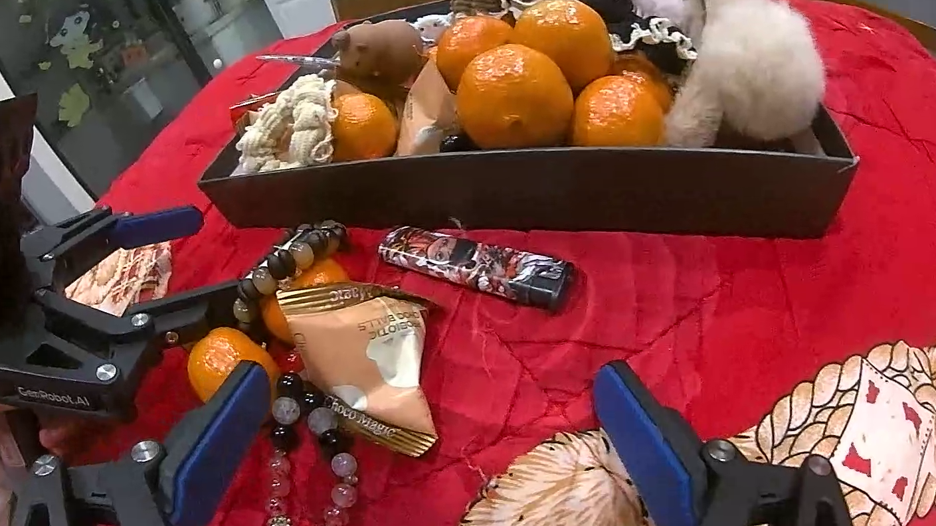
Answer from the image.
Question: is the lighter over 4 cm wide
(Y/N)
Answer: N.

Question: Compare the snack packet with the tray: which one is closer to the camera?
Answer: The snack packet is closer to the camera.

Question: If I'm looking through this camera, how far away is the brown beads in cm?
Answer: Somewhere near 14.0 cm.

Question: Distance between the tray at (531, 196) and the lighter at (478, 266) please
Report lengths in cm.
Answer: Roughly 3.2 cm.

